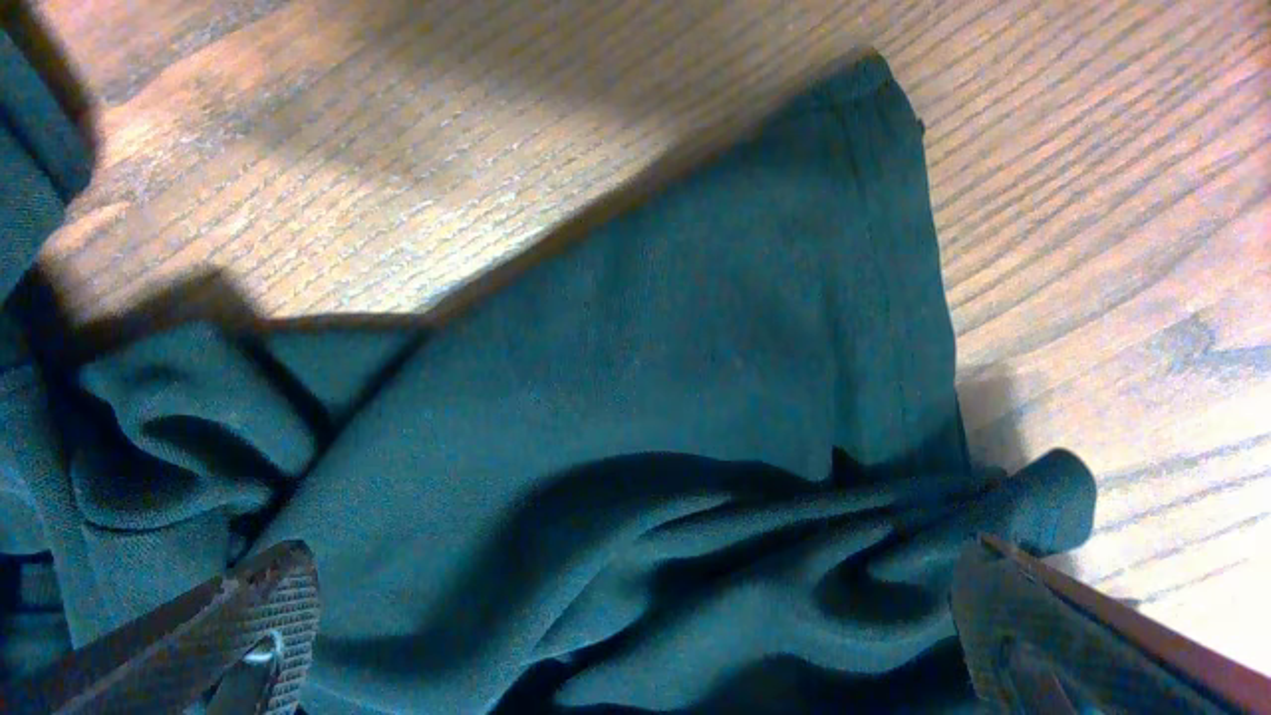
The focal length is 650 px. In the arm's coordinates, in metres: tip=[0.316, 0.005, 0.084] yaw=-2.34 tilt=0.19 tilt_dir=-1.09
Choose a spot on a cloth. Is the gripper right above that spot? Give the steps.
Cloth: at (632, 495)
Spot straight below the gripper: (612, 404)
Offset right in the picture ≈ 0.005 m
Offset up in the picture ≈ -0.027 m
Picture right, in the arm's axes = (cos(yaw), sin(yaw)) = (cos(-2.34), sin(-2.34)) = (-0.696, -0.718)
Picture up, in the arm's axes = (-sin(yaw), cos(yaw)) = (0.718, -0.696)
Move = offset right × picture right + offset up × picture up = 0.005 × (-0.696, -0.718) + (-0.027) × (0.718, -0.696) = (-0.023, 0.015) m
Target = tip + move = (0.316, 0.005) + (-0.023, 0.015) = (0.293, 0.020) m
Length of the move = √((-0.023)² + 0.015²) = 0.027 m
Lined up (within 0.02 m)? 0.027 ≥ 0.02, so no
